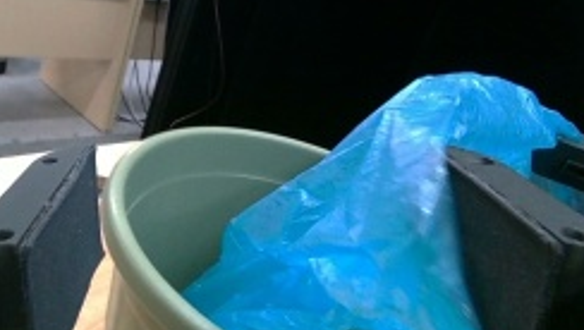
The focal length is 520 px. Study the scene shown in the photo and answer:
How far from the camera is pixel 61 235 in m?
0.079

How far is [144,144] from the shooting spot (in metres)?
0.268

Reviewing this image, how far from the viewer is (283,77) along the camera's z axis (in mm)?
1606

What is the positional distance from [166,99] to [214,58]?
0.696ft

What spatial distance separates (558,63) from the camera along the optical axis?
118.7cm

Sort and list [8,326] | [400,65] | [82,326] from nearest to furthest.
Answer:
[8,326] → [82,326] → [400,65]

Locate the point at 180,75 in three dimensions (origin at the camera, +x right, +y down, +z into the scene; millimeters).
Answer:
(-371, -298, 1685)

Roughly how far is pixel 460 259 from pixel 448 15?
130.5cm

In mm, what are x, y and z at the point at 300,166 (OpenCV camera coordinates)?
(4, 1, 333)

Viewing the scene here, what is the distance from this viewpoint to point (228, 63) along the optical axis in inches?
67.22

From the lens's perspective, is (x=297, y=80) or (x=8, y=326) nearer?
(x=8, y=326)

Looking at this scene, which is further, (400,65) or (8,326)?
(400,65)

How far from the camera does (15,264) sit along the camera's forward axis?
0.214 ft

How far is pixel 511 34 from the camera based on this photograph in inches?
48.41

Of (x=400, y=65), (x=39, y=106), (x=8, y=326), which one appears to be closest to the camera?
(x=8, y=326)

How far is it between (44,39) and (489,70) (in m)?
1.423

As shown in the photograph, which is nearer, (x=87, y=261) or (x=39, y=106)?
(x=87, y=261)

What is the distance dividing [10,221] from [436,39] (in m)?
1.350

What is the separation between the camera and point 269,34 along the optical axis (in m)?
1.615

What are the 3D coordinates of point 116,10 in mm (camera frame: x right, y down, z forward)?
(-678, -597, 1914)

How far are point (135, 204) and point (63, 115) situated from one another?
2091 millimetres

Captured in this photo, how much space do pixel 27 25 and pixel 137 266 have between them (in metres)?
1.761

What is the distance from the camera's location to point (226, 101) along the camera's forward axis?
175.4cm
